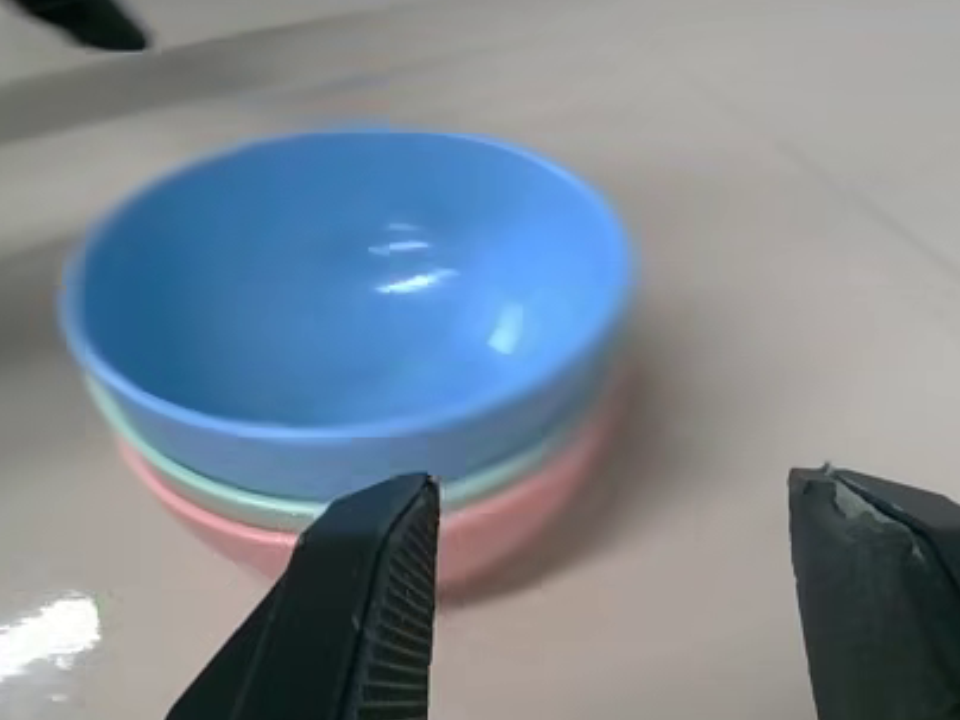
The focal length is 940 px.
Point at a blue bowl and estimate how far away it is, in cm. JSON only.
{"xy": [321, 314], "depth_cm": 28.0}
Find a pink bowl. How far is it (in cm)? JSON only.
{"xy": [497, 528], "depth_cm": 21.4}
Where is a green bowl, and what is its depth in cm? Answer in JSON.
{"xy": [248, 507], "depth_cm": 19.9}
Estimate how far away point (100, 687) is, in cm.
24.1
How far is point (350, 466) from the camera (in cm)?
19.0
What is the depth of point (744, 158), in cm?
40.8
